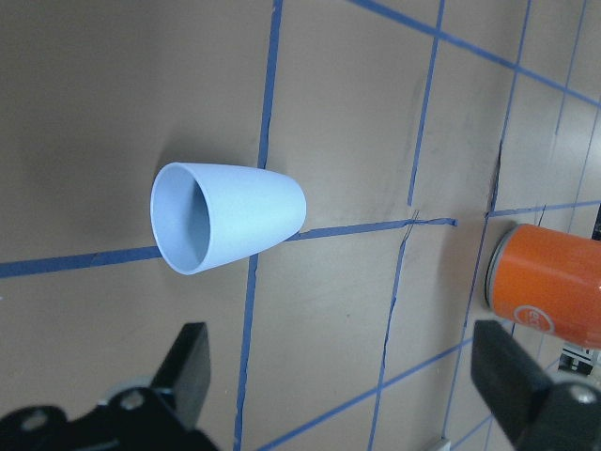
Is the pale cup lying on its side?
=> Yes, it is.
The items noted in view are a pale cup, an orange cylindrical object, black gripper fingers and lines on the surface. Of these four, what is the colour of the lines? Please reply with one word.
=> Blue
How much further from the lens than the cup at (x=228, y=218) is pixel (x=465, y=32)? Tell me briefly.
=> It's 273 mm farther away.
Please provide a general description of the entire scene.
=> A pale cup rests on its side on a greyish-beige surface crossed by blue lines. An orange cylindrical object lies near the right edge of the view. Black gripper fingers are visible along the bottom of the photo.
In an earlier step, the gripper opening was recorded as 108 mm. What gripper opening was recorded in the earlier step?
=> The recorded gripper opening was 108 mm.
